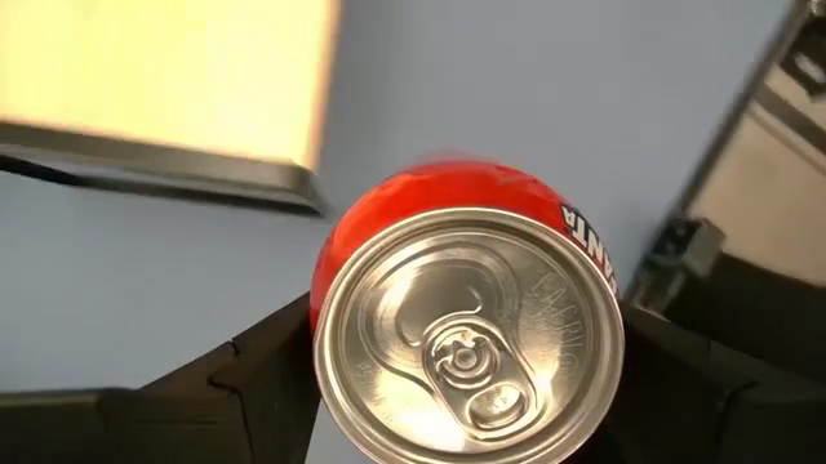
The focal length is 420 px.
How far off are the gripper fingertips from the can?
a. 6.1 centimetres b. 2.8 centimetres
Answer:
b
